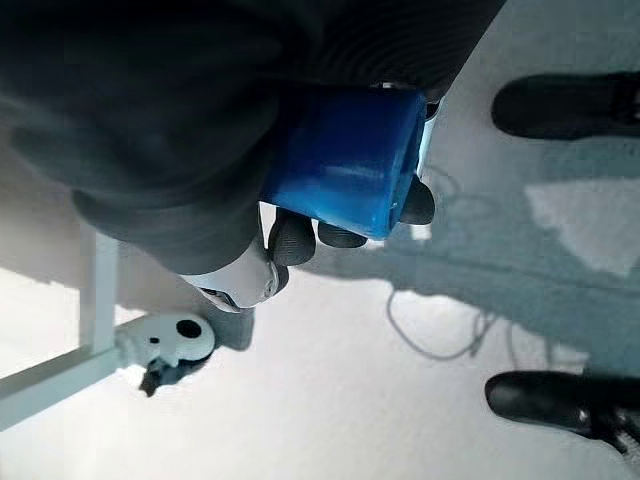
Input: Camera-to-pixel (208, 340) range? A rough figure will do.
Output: 51 centimeters
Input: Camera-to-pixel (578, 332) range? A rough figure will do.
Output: 41 centimeters
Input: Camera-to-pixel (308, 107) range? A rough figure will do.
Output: 9 centimeters
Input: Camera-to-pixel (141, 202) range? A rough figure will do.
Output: 6 centimeters
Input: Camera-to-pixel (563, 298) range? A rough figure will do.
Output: 41 centimeters
